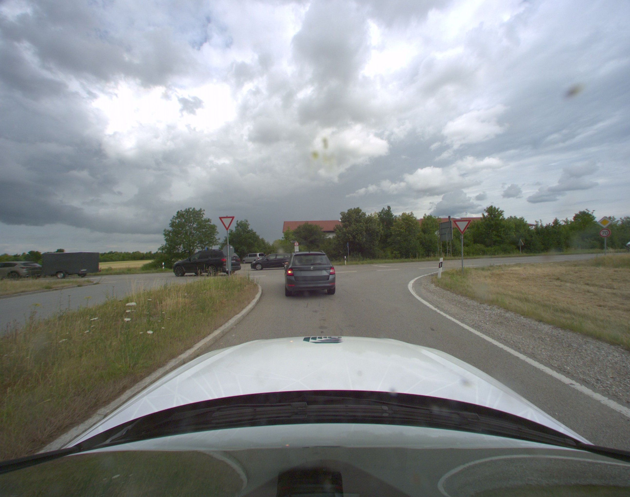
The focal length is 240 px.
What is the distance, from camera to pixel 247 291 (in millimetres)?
7681

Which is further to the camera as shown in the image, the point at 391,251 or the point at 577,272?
the point at 391,251

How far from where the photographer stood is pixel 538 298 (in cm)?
638

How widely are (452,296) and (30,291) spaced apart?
1674cm

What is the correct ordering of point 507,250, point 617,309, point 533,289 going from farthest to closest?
point 507,250, point 533,289, point 617,309

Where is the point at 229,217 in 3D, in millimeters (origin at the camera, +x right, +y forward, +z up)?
(-4665, 12160, 1534)

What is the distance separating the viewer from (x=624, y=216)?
44333 mm

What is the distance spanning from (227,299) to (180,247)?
32974 mm

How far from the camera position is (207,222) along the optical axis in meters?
35.5

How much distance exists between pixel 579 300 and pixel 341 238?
96.4 ft

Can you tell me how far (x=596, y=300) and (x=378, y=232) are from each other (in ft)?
97.4

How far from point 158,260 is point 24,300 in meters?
25.5

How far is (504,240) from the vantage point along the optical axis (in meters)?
39.7

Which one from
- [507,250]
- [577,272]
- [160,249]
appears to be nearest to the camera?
[577,272]

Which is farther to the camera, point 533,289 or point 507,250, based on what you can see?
point 507,250

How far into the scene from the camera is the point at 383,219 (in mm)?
43938

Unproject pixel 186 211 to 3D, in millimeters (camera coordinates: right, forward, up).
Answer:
(-18398, 32589, 4881)

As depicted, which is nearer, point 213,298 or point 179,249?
point 213,298

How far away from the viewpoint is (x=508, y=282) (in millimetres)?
9416

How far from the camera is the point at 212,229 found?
3426cm

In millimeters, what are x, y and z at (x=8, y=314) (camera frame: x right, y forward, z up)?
(-8665, 6571, -1847)

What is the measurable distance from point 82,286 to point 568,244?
199ft

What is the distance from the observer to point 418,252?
116 feet
